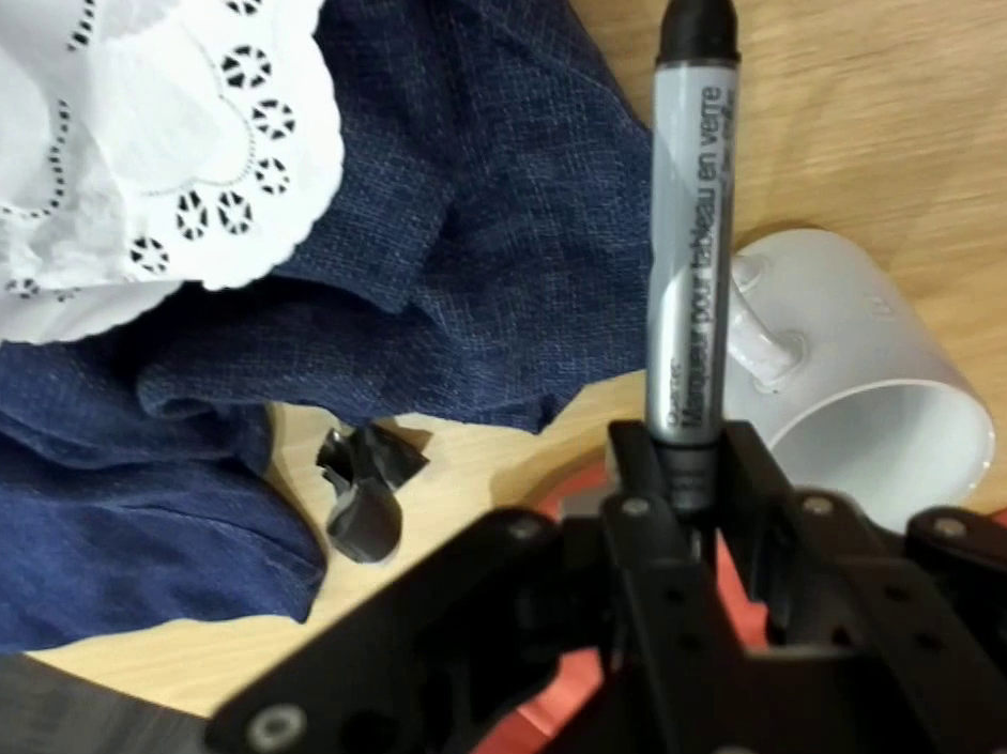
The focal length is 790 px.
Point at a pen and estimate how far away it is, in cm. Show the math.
Location: (693, 247)
Edges: (652, 257), (730, 260)
Size in the image = √((730 - 652)² + (260 - 257)²) = 78 px
Physical size ≈ 1.4 cm
Distance = focal length · physical size / size in the image = 790 · 1.4 / 78 = 14.2 cm
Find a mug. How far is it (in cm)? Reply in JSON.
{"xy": [824, 310], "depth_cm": 30.9}
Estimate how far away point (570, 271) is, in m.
0.365
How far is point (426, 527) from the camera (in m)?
0.476
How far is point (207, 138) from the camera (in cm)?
23.6
